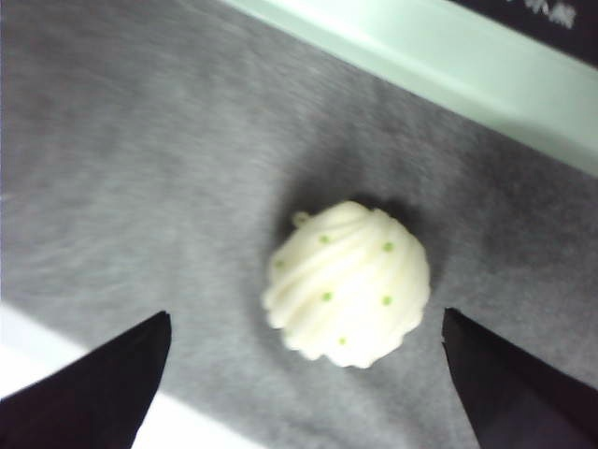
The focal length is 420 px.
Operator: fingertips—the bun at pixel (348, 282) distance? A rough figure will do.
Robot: The fingertips are 2 centimetres from the bun at pixel (348, 282).
